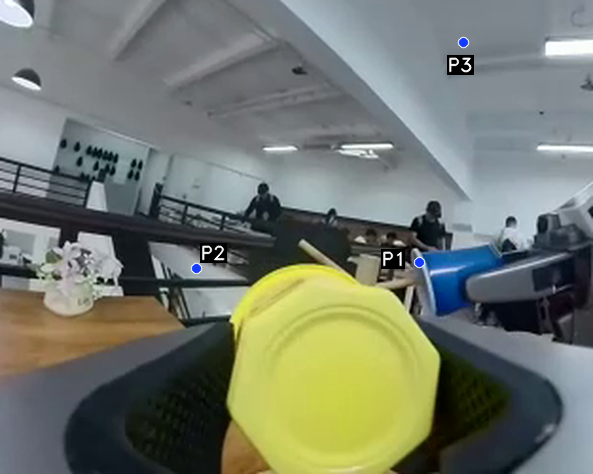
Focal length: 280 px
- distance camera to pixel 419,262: 0.26 m
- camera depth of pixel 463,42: 2.55 m
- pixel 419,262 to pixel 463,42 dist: 3.72 m
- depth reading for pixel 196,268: 5.29 m
